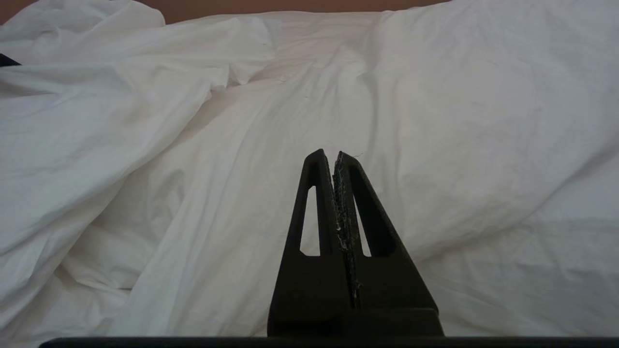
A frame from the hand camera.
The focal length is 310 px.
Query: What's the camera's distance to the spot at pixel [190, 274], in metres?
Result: Estimated at 0.285 metres.
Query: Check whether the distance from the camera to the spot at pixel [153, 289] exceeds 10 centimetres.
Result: Yes.
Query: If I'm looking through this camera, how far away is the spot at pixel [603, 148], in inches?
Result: The spot at pixel [603, 148] sits about 13.1 inches away.
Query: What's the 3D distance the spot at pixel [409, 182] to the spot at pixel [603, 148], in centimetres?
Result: Straight line: 21.9 centimetres.
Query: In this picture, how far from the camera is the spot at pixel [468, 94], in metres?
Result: Approximately 0.350 metres.
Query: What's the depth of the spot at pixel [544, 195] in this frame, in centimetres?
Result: Maybe 32.7 centimetres.
